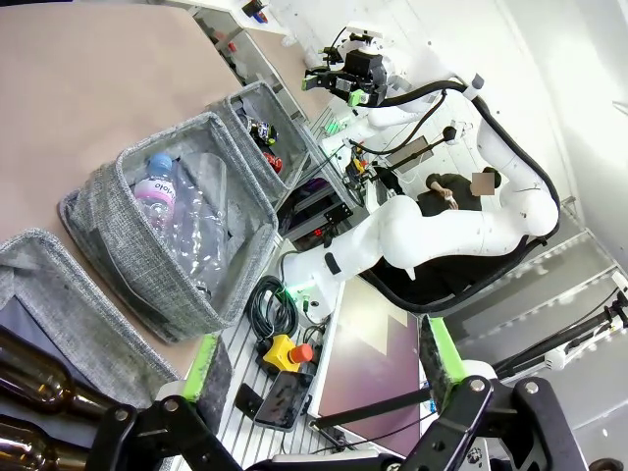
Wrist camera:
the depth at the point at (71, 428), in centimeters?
23.8 centimeters, roughly.
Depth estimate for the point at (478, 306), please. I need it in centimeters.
Roughly 337.4 centimeters from the viewpoint.
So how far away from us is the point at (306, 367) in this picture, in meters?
I'd say 0.831 meters.
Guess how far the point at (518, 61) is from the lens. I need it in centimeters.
Somewhere near 279.6 centimeters.
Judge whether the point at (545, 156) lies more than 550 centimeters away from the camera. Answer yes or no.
no
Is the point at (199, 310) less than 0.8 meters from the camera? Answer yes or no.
yes
